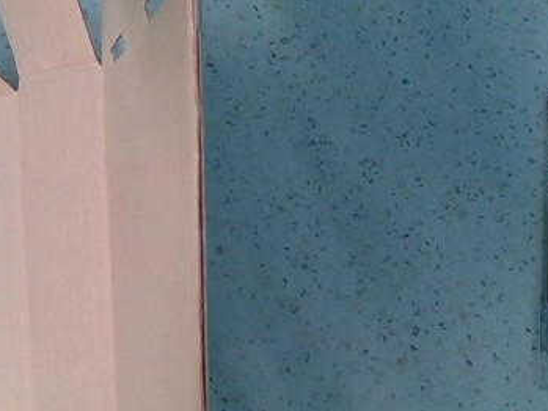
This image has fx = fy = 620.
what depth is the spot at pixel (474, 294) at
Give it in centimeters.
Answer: 30.0 cm or so.
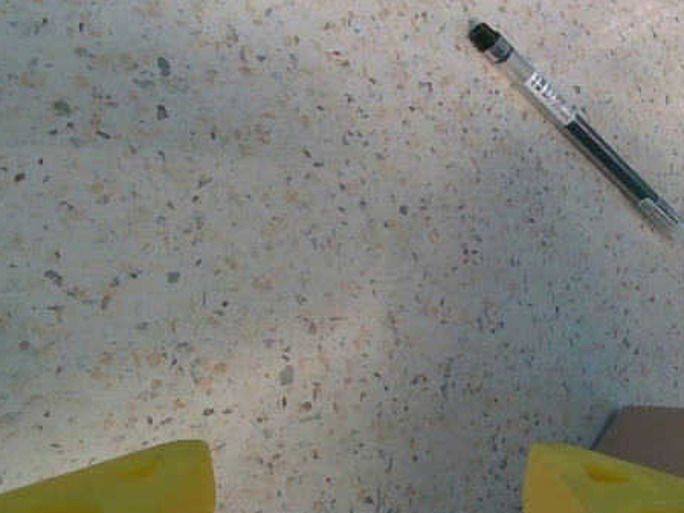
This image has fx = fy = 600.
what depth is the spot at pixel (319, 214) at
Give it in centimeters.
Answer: 16.7 cm or so.
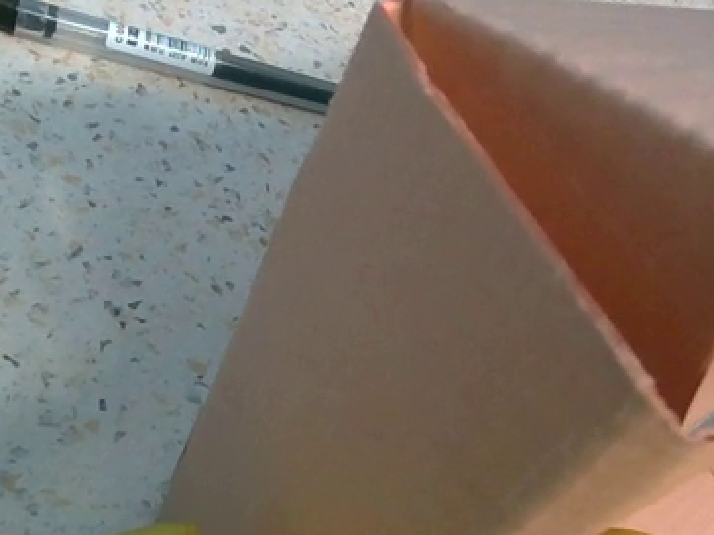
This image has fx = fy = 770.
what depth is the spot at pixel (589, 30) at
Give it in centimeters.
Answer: 6.6 cm or so.
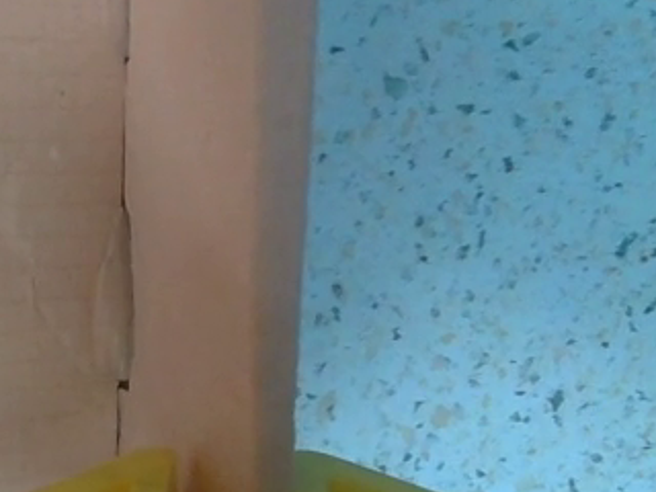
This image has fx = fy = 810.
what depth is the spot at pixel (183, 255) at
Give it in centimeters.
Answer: 9.2 cm or so.
